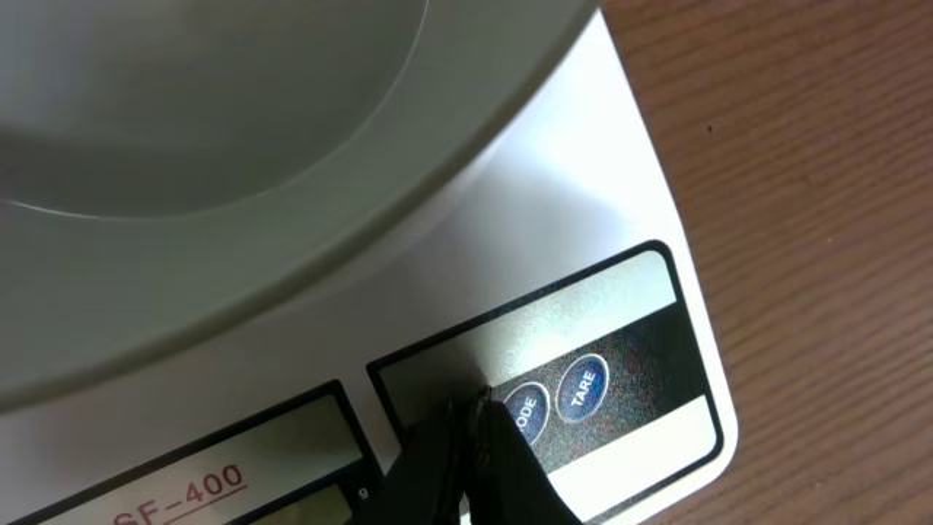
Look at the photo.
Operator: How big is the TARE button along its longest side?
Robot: 16 millimetres.
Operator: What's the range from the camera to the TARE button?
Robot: 102 millimetres.
